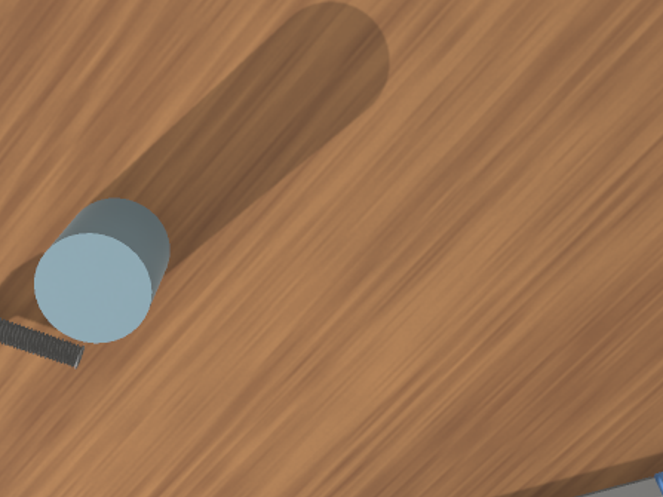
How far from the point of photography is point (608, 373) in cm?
18.7

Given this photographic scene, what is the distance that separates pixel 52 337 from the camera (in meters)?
0.18

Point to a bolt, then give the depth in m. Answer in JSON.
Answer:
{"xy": [20, 337], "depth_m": 0.175}

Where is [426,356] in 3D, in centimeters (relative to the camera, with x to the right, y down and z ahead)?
(1.9, 2.2, 18.5)

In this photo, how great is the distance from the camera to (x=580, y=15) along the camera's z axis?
6.50 inches

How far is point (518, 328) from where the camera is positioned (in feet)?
0.60

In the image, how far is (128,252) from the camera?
0.15 meters

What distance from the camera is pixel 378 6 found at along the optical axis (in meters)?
0.16

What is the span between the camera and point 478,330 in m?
0.18

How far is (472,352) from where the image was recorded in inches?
7.28

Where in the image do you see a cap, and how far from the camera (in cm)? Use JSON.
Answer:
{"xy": [103, 270], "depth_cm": 15.3}

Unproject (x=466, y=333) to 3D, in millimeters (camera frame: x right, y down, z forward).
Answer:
(27, 17, 184)
